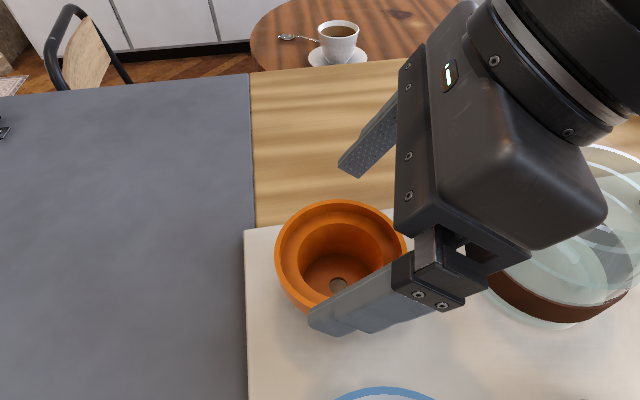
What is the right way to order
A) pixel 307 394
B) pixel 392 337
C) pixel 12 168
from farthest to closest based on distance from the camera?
pixel 12 168 > pixel 392 337 > pixel 307 394

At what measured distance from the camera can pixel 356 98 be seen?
1.597 ft

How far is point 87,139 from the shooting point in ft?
1.430

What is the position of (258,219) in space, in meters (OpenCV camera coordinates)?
(-0.063, 0.020, 0.347)

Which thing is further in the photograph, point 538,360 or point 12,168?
point 12,168

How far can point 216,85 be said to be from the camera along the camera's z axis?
0.515 metres

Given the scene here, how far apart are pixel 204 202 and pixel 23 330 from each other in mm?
180

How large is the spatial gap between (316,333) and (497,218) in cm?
19.2

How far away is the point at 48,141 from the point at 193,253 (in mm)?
284

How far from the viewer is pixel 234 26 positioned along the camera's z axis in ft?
7.160

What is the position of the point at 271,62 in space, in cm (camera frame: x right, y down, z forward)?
(-11.4, -32.2, 79.1)

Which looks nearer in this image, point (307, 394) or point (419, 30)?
point (307, 394)

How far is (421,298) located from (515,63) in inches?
3.20

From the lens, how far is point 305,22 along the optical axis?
0.934 m

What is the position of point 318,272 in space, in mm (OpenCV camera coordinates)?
(-1, 62, 289)

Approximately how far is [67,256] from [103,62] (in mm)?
814

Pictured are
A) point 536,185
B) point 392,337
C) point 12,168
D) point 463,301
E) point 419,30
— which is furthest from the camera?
point 419,30

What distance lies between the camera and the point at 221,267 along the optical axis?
0.312 metres

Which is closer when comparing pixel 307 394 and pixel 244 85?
pixel 307 394

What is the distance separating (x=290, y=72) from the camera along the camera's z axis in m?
0.537

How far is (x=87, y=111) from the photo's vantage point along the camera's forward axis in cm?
47.6

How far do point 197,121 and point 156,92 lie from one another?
0.107 metres

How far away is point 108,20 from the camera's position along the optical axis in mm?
2044
